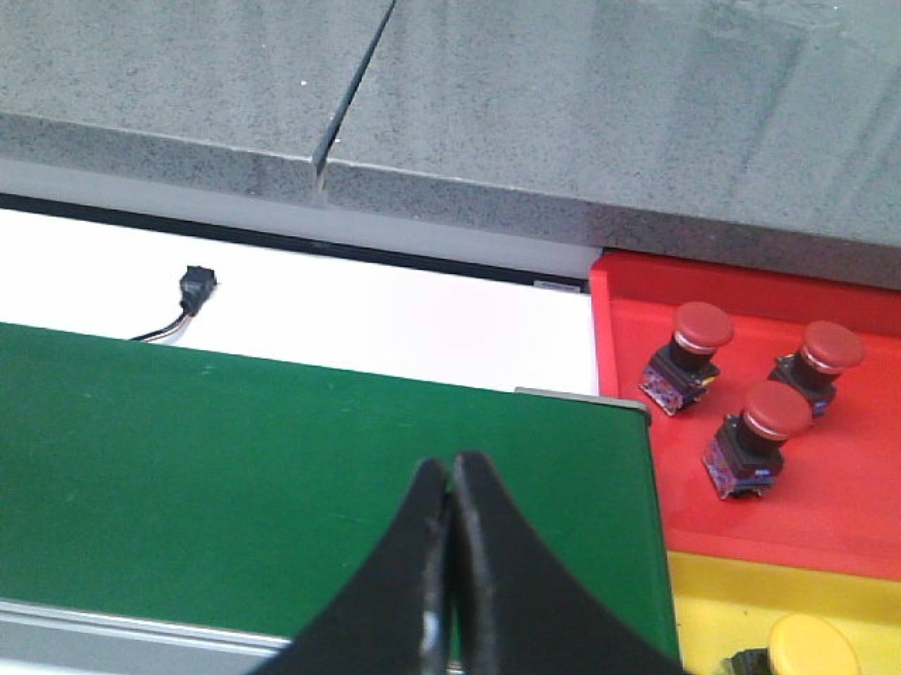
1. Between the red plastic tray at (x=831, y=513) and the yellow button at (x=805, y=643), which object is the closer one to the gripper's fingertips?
the yellow button
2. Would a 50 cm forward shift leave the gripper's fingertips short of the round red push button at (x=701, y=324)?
no
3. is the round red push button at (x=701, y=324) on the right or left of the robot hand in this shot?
right
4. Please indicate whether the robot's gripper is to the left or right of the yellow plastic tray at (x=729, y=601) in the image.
left
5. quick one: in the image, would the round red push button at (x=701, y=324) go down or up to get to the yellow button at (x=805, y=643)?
down
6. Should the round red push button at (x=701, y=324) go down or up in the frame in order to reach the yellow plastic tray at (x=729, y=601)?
down
